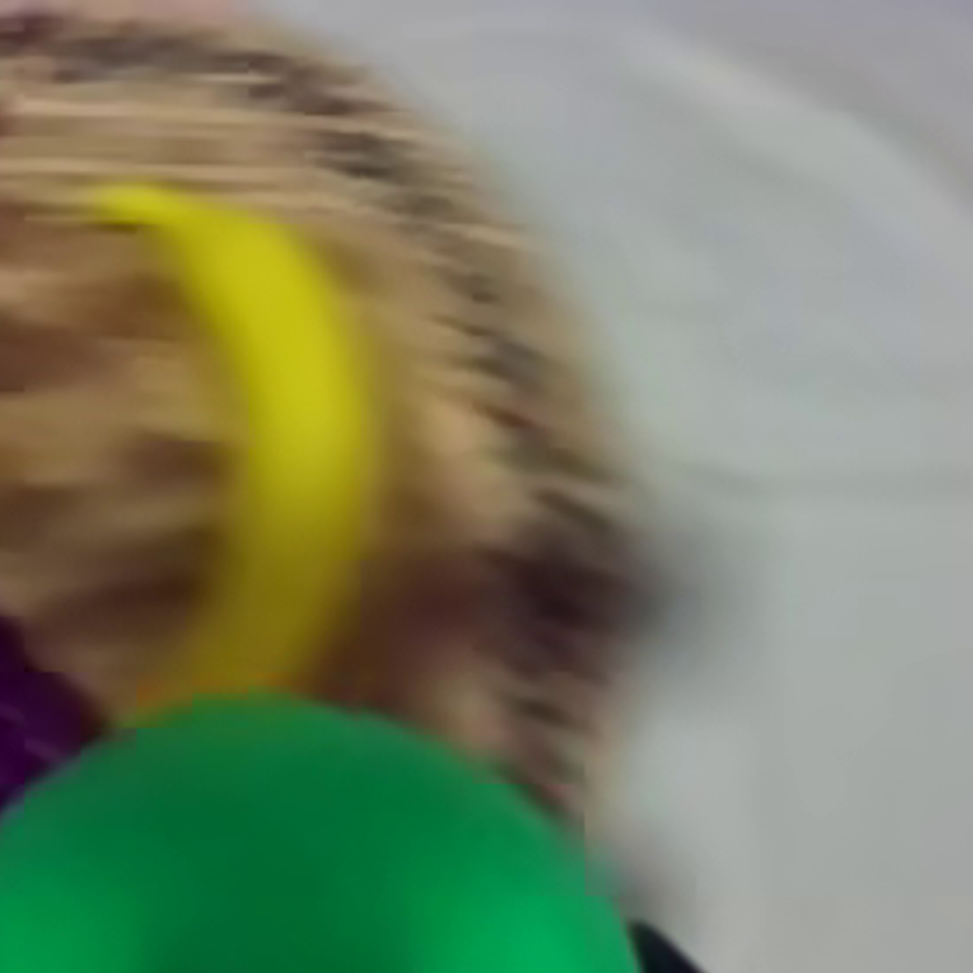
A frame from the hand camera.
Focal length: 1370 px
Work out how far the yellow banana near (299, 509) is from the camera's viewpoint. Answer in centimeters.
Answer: 28.4 cm.
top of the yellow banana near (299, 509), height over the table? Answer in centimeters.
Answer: 3.1 cm.
